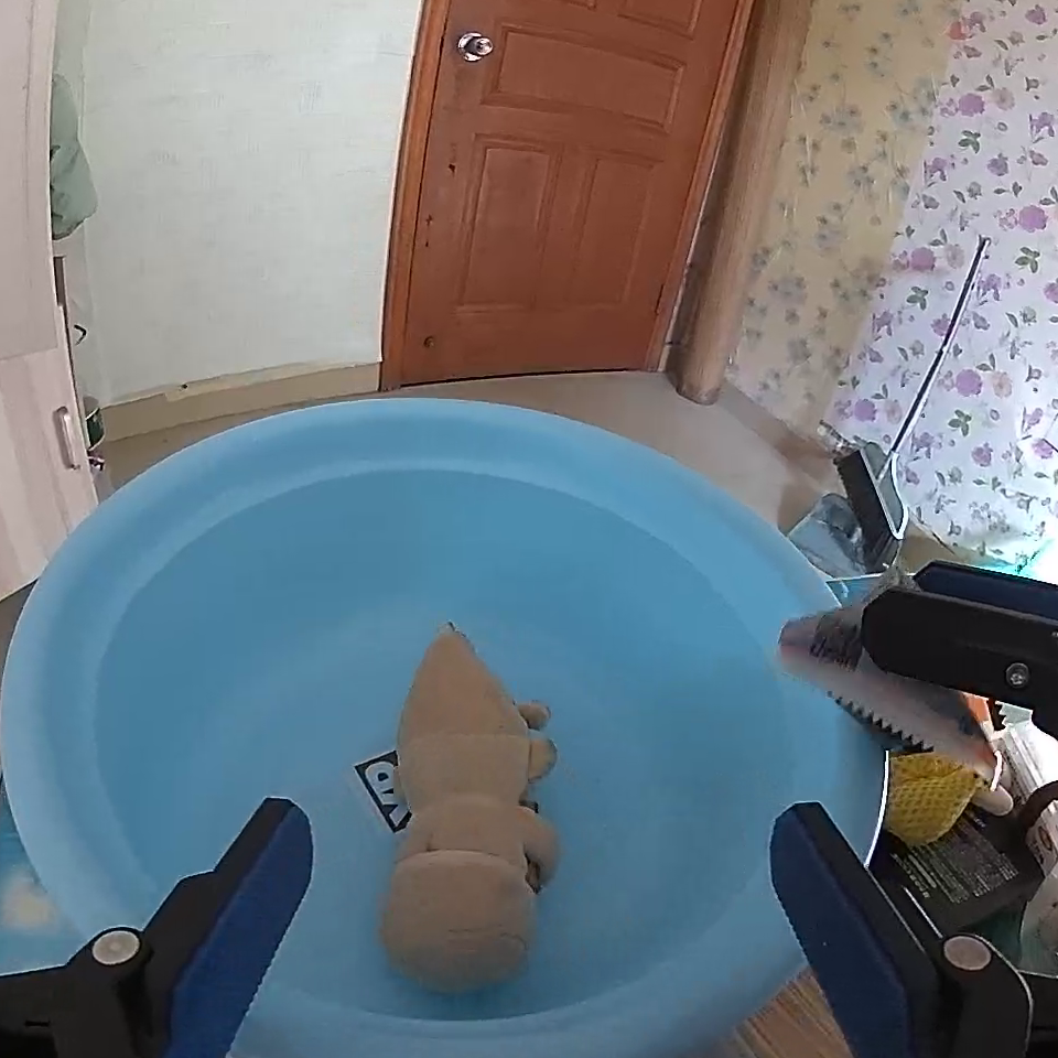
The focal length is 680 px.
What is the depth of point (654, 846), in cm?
20.9
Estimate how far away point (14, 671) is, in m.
0.133
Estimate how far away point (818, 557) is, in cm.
134.9
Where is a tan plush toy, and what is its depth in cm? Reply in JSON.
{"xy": [463, 826], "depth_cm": 17.4}
